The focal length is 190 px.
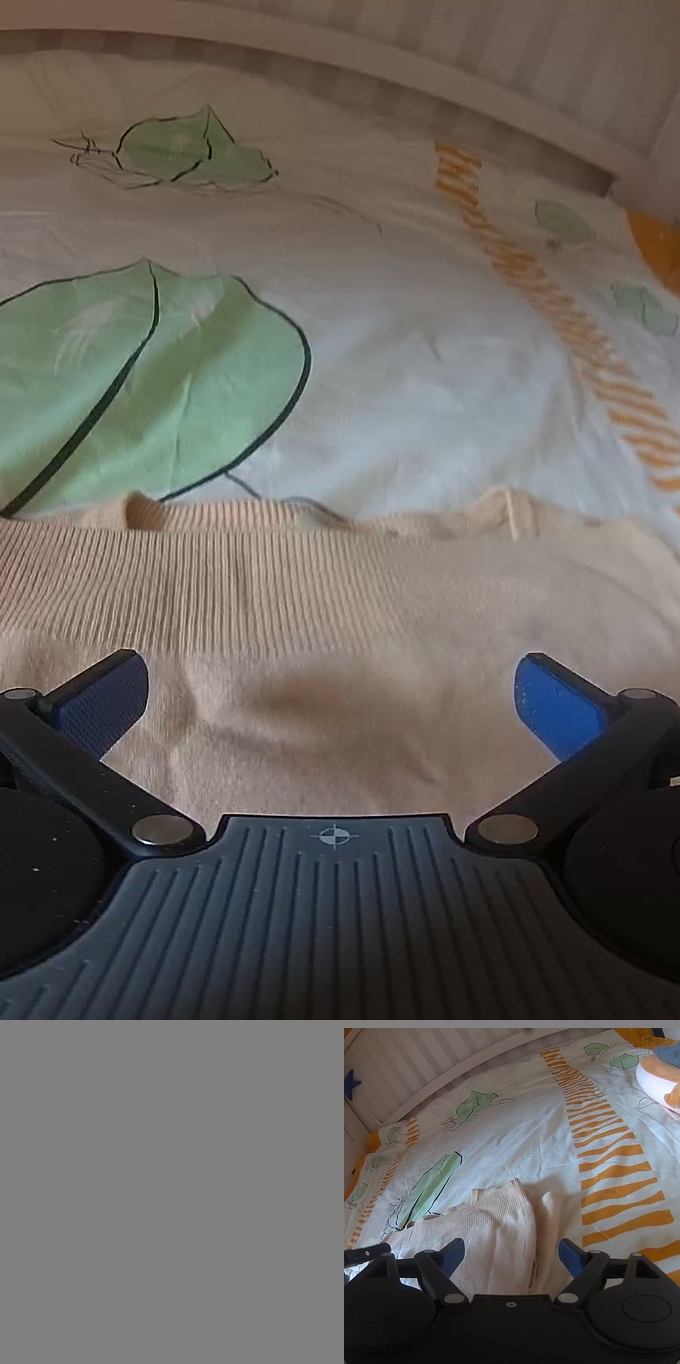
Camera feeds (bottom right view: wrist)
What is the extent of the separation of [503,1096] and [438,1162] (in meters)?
0.371

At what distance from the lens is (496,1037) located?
77.2 cm

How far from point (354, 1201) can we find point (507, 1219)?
90.8 centimetres

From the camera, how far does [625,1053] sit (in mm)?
466

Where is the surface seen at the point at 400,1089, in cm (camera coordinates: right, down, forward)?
(-72.1, -69.2, 96.2)

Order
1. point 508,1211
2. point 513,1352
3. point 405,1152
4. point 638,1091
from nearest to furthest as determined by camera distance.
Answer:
point 513,1352, point 508,1211, point 638,1091, point 405,1152

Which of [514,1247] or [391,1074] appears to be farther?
[391,1074]

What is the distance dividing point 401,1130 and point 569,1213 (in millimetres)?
1148

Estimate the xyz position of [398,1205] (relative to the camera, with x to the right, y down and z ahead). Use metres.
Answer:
(-0.347, 0.028, 0.516)

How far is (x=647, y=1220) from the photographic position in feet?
0.496

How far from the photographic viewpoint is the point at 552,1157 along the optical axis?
0.297 meters

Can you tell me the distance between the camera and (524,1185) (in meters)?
0.282

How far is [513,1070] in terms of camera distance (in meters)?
0.778

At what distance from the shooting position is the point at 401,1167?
0.751 meters

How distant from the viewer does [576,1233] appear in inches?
7.39

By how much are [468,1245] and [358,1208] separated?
2.601ft

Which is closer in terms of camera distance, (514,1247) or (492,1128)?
(514,1247)

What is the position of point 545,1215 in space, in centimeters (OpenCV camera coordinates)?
(3.6, 2.1, 20.4)

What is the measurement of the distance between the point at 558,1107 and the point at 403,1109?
3.496 ft

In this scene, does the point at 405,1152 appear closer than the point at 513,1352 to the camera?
No

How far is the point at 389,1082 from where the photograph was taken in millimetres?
913

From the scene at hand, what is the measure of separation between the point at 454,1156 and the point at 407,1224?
0.225m

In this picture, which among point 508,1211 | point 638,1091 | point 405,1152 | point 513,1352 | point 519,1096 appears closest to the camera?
point 513,1352
